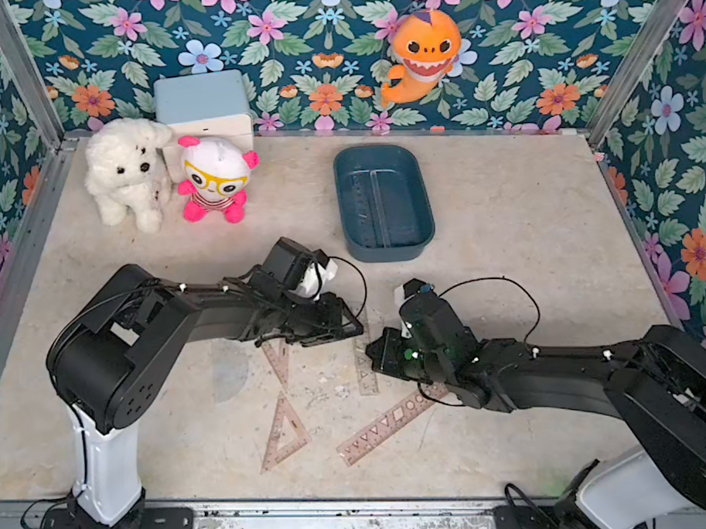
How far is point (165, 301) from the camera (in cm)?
56.1
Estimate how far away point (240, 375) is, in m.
0.899
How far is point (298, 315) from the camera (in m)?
0.827
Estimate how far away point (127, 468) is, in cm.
61.4
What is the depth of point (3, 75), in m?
1.084
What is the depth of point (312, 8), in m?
1.043
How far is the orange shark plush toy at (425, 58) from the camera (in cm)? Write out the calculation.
Physical size ~ 10.5 cm
Edge pixels: (396, 54), (454, 62)
Size in the image = sqrt((454 - 396)**2 + (62 - 54)**2) = 59 px
Focal length ~ 570 px
Distance = focal length * physical size / size in the image = 570 * 10.5 / 59 = 101.4 cm
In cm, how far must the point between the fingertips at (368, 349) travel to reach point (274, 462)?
22.2
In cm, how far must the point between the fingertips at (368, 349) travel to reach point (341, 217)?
23.5
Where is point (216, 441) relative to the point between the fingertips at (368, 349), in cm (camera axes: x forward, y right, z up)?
-7.9, -23.5, -11.3
